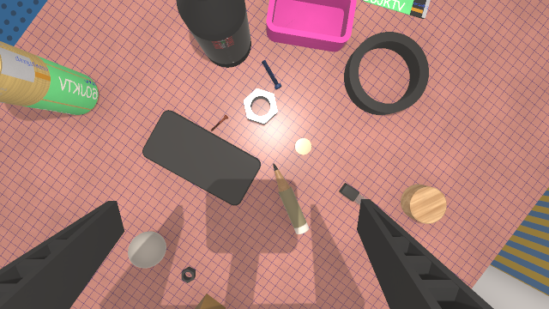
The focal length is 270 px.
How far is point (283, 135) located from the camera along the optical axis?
0.355 meters

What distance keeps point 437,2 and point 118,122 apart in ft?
1.454

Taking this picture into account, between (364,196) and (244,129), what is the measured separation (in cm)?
18.3

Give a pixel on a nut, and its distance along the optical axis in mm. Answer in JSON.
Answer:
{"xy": [257, 96], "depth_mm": 334}

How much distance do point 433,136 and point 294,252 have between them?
0.789 feet

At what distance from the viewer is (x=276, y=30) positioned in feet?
1.052

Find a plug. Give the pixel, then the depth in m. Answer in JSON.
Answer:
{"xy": [351, 193], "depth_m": 0.348}

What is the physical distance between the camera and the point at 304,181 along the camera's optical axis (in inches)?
14.09

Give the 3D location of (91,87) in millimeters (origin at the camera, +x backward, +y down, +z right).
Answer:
(-331, -82, -224)

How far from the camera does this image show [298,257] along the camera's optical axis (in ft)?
1.183

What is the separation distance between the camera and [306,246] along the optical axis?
36.0 cm

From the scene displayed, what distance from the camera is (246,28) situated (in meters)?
0.288

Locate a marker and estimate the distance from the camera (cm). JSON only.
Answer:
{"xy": [291, 203], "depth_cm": 34.0}

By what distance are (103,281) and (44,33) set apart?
0.328 metres

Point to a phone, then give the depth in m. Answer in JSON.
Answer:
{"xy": [202, 157], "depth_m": 0.346}

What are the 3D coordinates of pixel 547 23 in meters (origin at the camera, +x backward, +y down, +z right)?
(-0.360, -0.174, 0.362)

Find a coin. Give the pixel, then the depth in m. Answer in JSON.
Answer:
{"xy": [303, 146], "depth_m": 0.354}

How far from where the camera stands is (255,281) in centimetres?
36.0

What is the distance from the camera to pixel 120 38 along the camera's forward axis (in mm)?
347

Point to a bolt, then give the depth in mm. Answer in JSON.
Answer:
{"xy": [220, 122], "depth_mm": 349}
